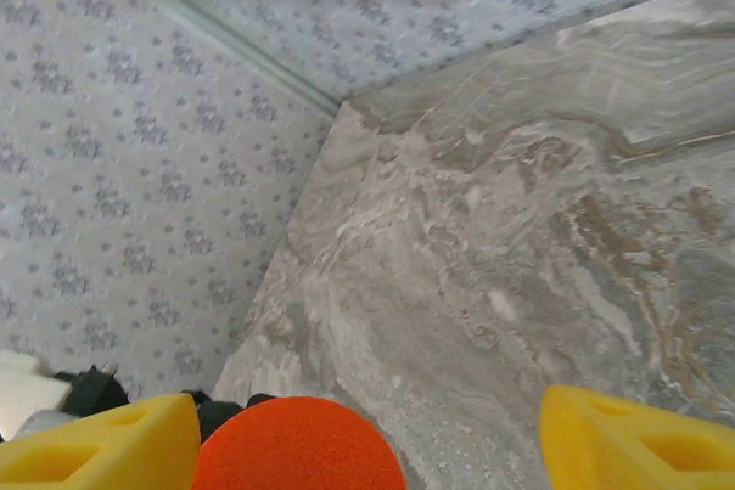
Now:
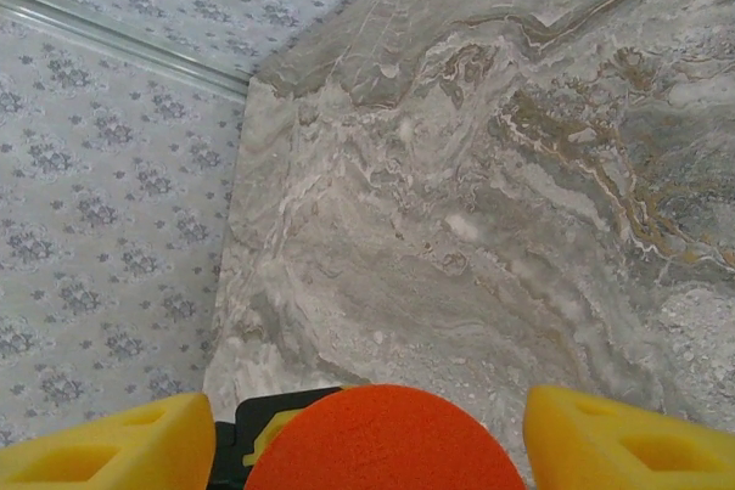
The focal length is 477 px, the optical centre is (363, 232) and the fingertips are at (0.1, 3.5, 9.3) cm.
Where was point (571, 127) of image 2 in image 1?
[629, 245]
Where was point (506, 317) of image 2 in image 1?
[520, 404]
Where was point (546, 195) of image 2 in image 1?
[589, 301]
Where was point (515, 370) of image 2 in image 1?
[515, 456]
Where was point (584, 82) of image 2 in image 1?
[653, 207]
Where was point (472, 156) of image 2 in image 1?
[529, 242]
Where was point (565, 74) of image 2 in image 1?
[637, 194]
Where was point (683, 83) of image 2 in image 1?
out of view
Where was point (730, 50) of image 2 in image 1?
out of view
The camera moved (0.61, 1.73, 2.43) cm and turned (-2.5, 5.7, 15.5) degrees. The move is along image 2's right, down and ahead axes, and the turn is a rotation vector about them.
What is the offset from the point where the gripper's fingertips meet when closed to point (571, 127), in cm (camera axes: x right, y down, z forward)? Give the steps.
Match in image 1: (629, 245)
Lens distortion: small
Corrected for the turn = (629, 245) rotated by (2.5, -5.7, -15.5) degrees = (562, 162)
Parallax in y = 162 − 127 = 35 px
Pixels from centre = 162 − 232 = -70 px
Depth = (focal length × move down − pixels from centre × move ahead) / parallax = (477 × 1.73 − (-70) × 2.43) / 35 = (825.21 − (-170.1)) / 35 = 995.31 / 35 = 28.4 cm
Right of the camera ≈ 12.5 cm
Down from the camera ≈ -6.4 cm
From the fingertips = (right, down, depth) − fingertips = (12.5, -6.4, 28.4) − (0.1, 3.5, 9.3) = (12.4, -9.9, 19.1) cm
Is that point where the fingertips would close? no
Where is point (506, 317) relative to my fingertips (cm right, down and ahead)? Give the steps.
Match in image 1: (520, 404)
Lens distortion: small
Corrected for the turn = (520, 404) rotated by (2.5, -5.7, -15.5) degrees = (503, 337)
Parallax in y = 337 − 317 = 20 px
Pixels from centre = 337 − 232 = 105 px
Depth = (focal length × move down − pixels from centre × move ahead) / parallax = (477 × 1.73 − 105 × 2.43) / 20 = (825.21 − 255.15) / 20 = 570.06 / 20 = 28.5 cm
Right of the camera = (x − centre x) × depth / focal length = (506 − 363) × 28.5 / 477 = 8.5 cm
Down from the camera = (y − centre y) × depth / focal length = (317 − 232) × 28.5 / 477 = 5.1 cm
From the fingertips = (right, down, depth) − fingertips = (8.5, 5.1, 28.5) − (0.1, 3.5, 9.3) = (8.4, 1.6, 19.2) cm
Is that point where the fingertips would close? no
